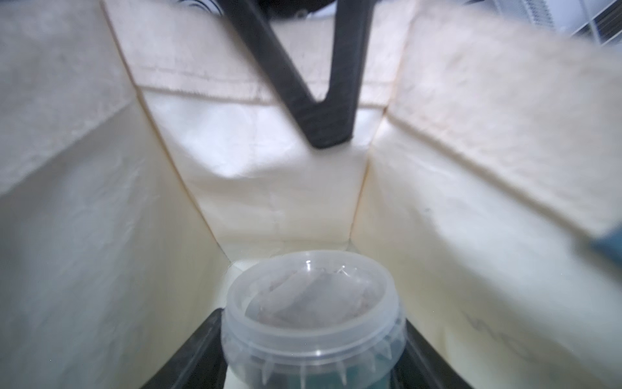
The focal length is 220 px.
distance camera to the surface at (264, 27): 72 millimetres
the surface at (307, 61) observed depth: 77 millimetres
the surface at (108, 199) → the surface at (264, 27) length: 83 millimetres
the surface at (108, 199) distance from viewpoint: 83 millimetres
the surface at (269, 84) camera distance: 88 millimetres
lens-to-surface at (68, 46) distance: 65 millimetres
